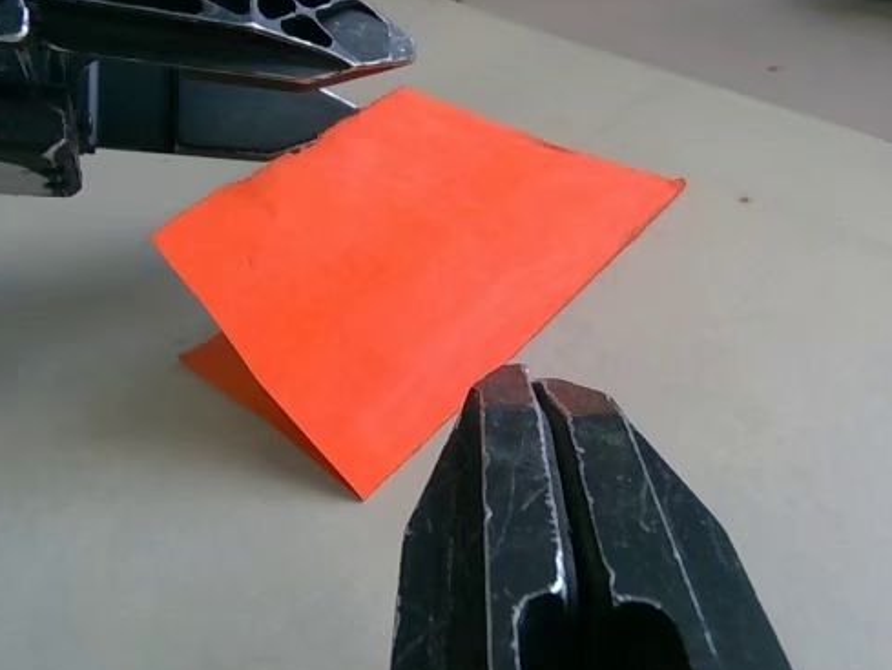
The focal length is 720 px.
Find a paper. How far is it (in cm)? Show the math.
Pixel: (389, 260)
Opposite edges: (313, 146), (514, 353)
Size in the image = √((514 − 313)² + (353 − 146)²) = 289 px
Physical size ≈ 7.5 cm
Depth = focal length × physical size ÷ size in the image = 720 × 7.5 ÷ 289 = 18.7 cm
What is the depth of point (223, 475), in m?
0.16
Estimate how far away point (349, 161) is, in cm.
18.9
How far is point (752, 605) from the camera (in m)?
0.06
